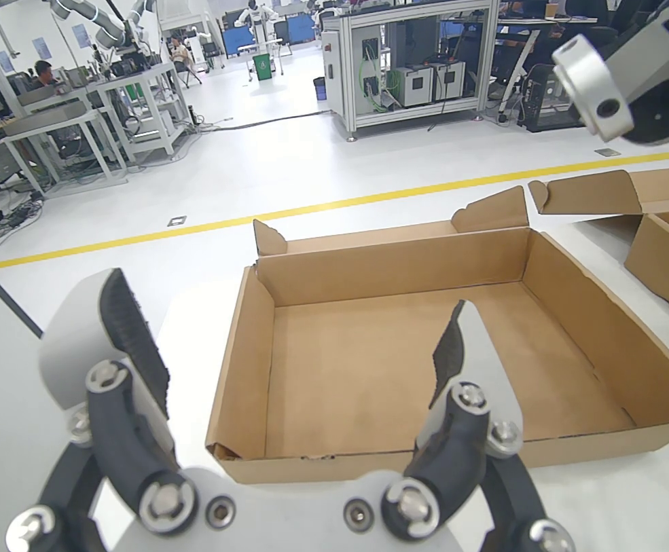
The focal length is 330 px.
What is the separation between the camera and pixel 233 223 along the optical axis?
2.092 m

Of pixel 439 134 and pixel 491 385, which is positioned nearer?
pixel 491 385

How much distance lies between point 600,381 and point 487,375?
273 millimetres

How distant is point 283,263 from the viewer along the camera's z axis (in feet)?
1.229

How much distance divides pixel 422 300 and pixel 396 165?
88.49 inches

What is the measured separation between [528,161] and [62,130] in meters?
4.303

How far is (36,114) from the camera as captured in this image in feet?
8.956

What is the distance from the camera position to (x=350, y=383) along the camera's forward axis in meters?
0.310

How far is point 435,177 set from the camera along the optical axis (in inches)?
88.98

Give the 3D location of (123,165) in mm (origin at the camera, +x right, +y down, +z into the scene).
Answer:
(-2153, -1152, 3062)

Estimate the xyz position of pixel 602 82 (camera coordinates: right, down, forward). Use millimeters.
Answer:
(109, -78, 138)

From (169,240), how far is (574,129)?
10.228ft

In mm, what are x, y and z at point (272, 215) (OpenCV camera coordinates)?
(-402, -396, 2103)

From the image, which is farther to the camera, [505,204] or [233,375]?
[505,204]

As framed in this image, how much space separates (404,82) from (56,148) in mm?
3632

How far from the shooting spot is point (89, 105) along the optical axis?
282.6 cm

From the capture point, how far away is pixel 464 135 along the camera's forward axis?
108.26 inches

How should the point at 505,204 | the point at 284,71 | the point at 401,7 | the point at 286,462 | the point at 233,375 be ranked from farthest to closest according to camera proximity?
the point at 284,71
the point at 401,7
the point at 505,204
the point at 233,375
the point at 286,462

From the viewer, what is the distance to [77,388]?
0.071 metres

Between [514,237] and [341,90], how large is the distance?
2.895m

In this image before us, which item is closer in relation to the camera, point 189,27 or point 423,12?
point 423,12

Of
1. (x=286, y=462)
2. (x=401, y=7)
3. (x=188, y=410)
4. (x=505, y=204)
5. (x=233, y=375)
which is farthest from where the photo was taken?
(x=401, y=7)

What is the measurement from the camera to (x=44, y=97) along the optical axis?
288.7 cm
